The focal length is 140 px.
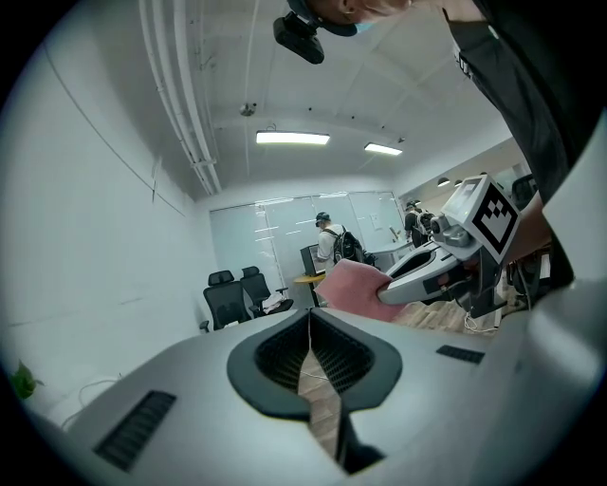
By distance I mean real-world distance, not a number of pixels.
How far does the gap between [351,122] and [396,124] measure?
149.4cm

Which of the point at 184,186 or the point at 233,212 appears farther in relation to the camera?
the point at 233,212

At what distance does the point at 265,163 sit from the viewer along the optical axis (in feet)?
9.98

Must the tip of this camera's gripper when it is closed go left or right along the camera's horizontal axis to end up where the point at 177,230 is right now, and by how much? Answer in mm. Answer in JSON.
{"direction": "left", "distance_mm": 1790}

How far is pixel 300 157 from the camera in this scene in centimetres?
338.4

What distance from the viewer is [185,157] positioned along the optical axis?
2.02 meters

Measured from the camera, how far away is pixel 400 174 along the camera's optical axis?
446.8 cm

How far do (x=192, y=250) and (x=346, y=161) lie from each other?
442.8cm

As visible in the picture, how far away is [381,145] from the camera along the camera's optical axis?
8.603ft

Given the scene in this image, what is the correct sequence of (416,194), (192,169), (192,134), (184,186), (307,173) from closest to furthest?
(192,134)
(184,186)
(192,169)
(307,173)
(416,194)

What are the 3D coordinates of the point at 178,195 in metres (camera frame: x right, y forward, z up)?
(-1.981, 1.735, 0.710)

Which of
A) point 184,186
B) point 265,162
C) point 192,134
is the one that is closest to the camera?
point 192,134

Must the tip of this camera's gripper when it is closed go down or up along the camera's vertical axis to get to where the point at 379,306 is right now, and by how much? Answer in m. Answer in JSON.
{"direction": "down", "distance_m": 0.031}

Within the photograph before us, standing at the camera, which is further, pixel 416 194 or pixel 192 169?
pixel 416 194

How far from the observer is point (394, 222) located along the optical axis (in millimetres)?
4253

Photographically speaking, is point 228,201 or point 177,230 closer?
point 177,230

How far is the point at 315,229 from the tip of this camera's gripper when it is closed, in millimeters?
3159

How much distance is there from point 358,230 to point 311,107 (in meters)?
3.03

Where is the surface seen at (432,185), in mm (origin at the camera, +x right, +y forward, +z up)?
(4067, 3525, 1768)

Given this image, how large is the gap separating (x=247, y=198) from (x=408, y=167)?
511.8 cm

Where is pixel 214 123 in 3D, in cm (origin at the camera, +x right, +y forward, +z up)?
(-160.8, 184.2, 206.0)

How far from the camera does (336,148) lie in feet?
11.41

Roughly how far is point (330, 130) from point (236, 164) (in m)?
2.28

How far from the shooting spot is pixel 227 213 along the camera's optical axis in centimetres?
264.9

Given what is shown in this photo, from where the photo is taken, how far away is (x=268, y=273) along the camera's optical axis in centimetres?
276.3

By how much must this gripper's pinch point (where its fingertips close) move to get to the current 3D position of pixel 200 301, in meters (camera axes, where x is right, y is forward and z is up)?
(-1.605, 1.671, -0.869)

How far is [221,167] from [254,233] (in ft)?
5.59
